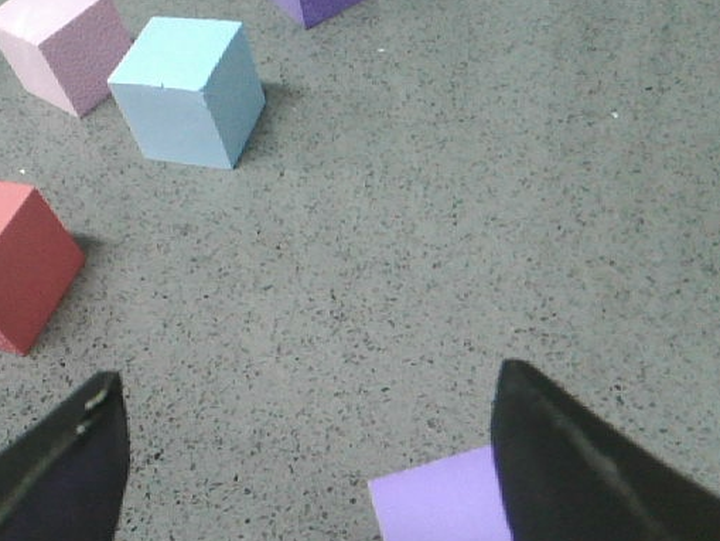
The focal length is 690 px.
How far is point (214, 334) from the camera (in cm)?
34.1
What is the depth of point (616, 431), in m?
0.09
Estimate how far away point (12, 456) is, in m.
0.09
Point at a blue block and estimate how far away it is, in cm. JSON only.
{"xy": [187, 91], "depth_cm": 36.7}
